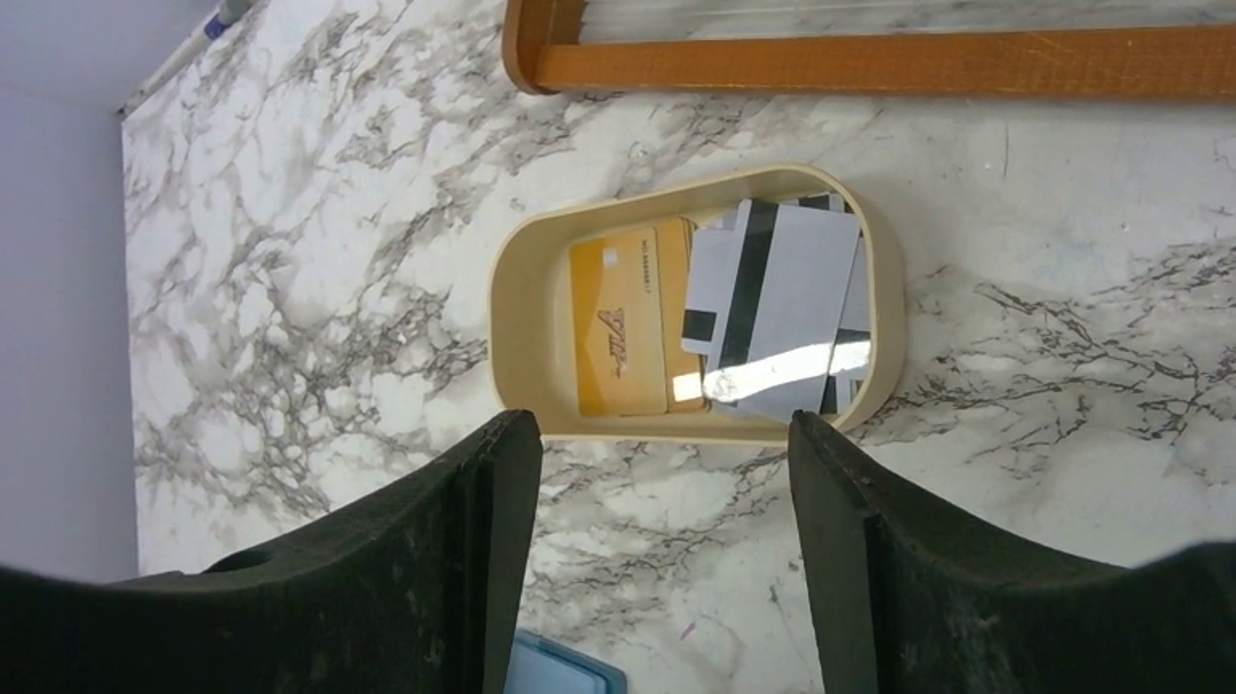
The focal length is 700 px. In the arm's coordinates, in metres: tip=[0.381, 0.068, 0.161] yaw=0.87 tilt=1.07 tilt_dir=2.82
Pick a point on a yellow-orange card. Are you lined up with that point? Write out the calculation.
Yellow-orange card: at (613, 264)
Going straight down, the gripper lands at: (876, 410)
Offset right in the image ≈ -0.126 m
Offset up in the image ≈ 0.069 m
Image right, in the arm's axes = (cos(yaw), sin(yaw)) = (cos(0.87), sin(0.87)) = (0.645, 0.764)
Image up, in the arm's axes = (-sin(yaw), cos(yaw)) = (-0.764, 0.645)
Move = offset right * image right + offset up * image up = -0.126 * (0.645, 0.764) + 0.069 * (-0.764, 0.645) = (-0.134, -0.052) m
Goal = tip + move = (0.381, 0.068) + (-0.134, -0.052) = (0.247, 0.016) m
Distance to move = sqrt((-0.134)^2 + (-0.052)^2) = 0.144 m
Lined up (within 0.02 m)? 0.144 >= 0.02, so no
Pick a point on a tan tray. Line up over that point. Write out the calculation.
Tan tray: at (527, 299)
Going straight down, the gripper lands at: (876, 410)
Offset right in the image ≈ -0.169 m
Offset up in the image ≈ 0.054 m
Image right, in the arm's axes = (cos(yaw), sin(yaw)) = (cos(0.87), sin(0.87)) = (0.645, 0.764)
Image up, in the arm's axes = (-sin(yaw), cos(yaw)) = (-0.764, 0.645)
Move = offset right * image right + offset up * image up = -0.169 * (0.645, 0.764) + 0.054 * (-0.764, 0.645) = (-0.150, -0.094) m
Goal = tip + move = (0.381, 0.068) + (-0.150, -0.094) = (0.231, -0.026) m
Distance to move = sqrt((-0.150)^2 + (-0.094)^2) = 0.177 m
Lined up to begin with (within 0.02 m)? 0.177 >= 0.02, so no
